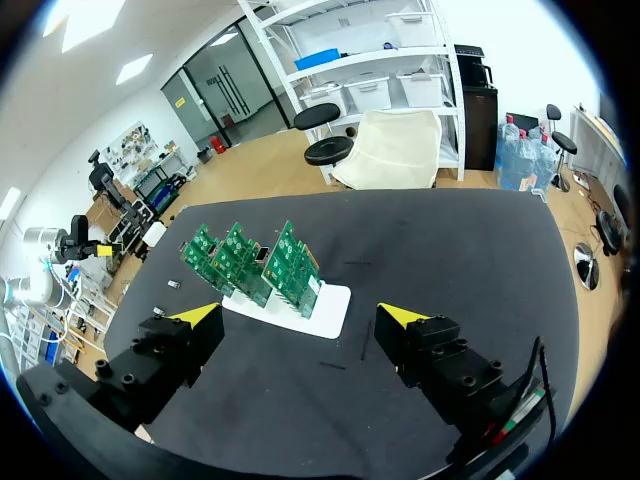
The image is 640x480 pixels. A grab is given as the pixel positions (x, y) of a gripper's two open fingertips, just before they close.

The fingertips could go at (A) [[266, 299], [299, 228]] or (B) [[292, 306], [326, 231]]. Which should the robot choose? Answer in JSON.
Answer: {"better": "A", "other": "misses"}

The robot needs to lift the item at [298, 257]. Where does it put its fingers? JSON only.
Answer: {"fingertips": [[272, 294], [296, 232]]}

